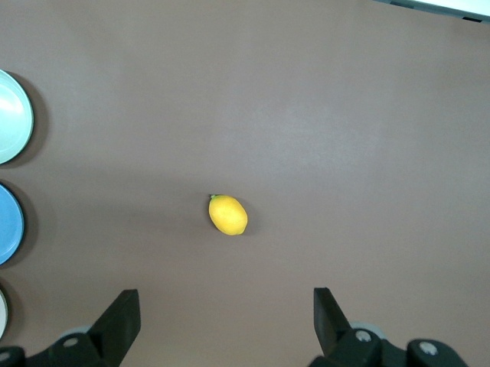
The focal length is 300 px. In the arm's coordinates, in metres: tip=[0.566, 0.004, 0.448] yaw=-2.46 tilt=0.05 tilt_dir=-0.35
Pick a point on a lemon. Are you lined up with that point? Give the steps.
Lemon: pixel (227, 212)
Going straight down, the gripper lands at: (244, 197)
Gap right in the picture ≈ -0.033 m
Gap up in the picture ≈ -0.021 m
Picture right, in the arm's axes = (cos(yaw), sin(yaw)) = (cos(-2.46), sin(-2.46)) = (-0.777, -0.630)
Picture up, in the arm's axes = (-sin(yaw), cos(yaw)) = (0.630, -0.777)
Move = gap right × picture right + gap up × picture up = -0.033 × (-0.777, -0.630) + (-0.021) × (0.630, -0.777) = (0.012, 0.037) m
Target = tip + move = (0.566, 0.004) + (0.012, 0.037) = (0.578, 0.041) m
Distance to move = √(0.012² + 0.037²) = 0.039 m
Lined up (within 0.02 m)? 0.039 ≥ 0.02, so no
